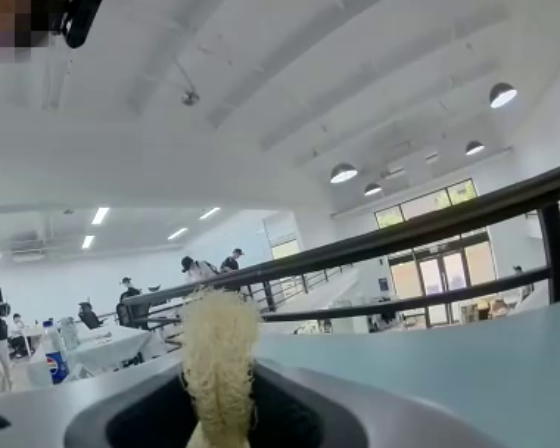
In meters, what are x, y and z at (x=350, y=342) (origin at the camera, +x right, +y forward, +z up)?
(0.211, 0.591, -0.326)

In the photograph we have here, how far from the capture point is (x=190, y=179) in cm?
344.0

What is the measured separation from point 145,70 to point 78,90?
0.898 meters

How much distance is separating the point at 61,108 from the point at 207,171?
246.7cm

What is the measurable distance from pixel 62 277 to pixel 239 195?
16.413 ft

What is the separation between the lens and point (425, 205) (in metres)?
6.559

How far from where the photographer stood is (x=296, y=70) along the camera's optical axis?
3.445m

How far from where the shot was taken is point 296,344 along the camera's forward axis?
67.2 centimetres

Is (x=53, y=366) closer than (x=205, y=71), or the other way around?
(x=53, y=366)

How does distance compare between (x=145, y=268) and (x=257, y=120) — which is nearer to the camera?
(x=257, y=120)

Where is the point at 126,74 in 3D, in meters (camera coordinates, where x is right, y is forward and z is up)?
(-1.798, 2.139, 1.993)

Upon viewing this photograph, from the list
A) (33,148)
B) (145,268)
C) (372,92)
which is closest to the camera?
(33,148)

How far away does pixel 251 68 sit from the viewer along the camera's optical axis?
3.115 meters

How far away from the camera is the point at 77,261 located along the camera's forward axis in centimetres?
421.0

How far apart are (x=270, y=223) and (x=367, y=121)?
3496mm

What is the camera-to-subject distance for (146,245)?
5390 mm

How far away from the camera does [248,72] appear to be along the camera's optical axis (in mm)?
3178

